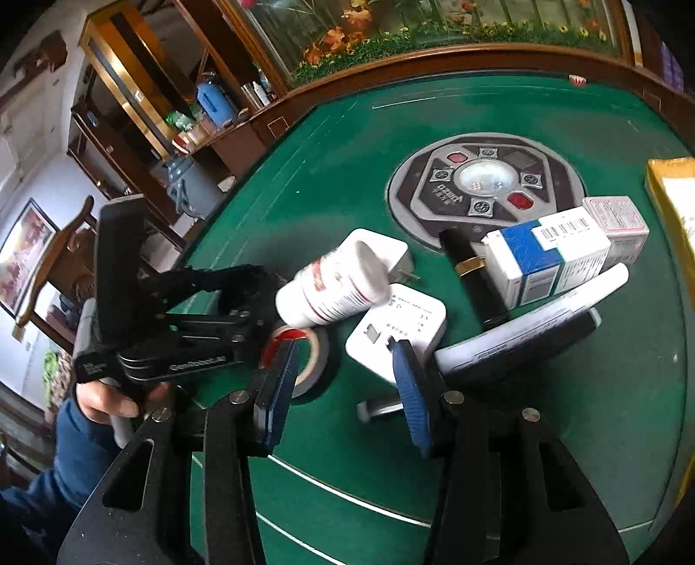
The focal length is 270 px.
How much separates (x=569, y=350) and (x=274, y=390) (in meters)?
0.151

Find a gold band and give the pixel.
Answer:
[469, 270]

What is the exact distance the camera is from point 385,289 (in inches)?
5.75

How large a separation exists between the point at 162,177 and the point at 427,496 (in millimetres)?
3916

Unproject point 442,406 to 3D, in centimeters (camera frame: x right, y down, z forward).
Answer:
(3.0, 3.7, 7.3)

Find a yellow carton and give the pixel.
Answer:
(673, 195)

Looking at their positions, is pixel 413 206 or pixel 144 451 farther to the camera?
pixel 413 206

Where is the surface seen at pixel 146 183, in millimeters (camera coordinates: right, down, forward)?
(-2370, -1211, 2381)

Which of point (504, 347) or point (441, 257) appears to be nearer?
point (504, 347)

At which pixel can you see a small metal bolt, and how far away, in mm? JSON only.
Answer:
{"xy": [378, 409], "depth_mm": 126}

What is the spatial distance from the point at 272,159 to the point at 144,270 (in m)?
0.608

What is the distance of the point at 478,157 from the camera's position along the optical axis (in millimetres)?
225

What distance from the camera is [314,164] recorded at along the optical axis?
35.7 centimetres

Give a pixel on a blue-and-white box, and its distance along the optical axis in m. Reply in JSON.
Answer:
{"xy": [547, 257], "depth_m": 0.110}

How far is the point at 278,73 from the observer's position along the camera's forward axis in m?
1.078

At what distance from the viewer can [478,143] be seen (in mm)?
240

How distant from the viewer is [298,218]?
28.6 centimetres

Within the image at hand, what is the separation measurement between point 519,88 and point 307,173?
0.400 m

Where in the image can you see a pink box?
(616,221)

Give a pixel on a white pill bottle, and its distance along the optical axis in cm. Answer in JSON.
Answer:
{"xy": [334, 286], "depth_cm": 14.1}

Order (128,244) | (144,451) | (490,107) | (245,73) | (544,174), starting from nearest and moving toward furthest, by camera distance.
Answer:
1. (144,451)
2. (128,244)
3. (544,174)
4. (490,107)
5. (245,73)

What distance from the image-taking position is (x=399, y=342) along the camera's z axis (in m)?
0.115

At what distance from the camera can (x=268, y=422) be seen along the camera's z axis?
72 millimetres
